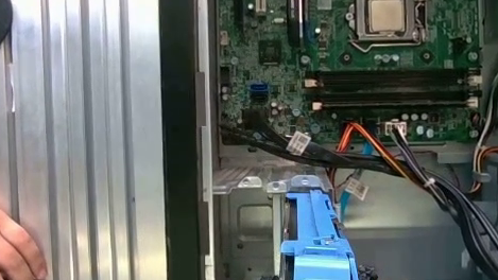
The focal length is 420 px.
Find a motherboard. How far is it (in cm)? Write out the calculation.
Location: (347, 0)
Endpoints: (218, 11), (478, 11)
Span in pixels = 478 − 218 = 260 px
Real span ≈ 24.3 cm
Depth = focal length × real span / span in pixels = 420 × 24.3 / 260 = 39.3 cm
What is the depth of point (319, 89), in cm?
38.2
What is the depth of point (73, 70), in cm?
41.4
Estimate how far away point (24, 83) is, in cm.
41.6
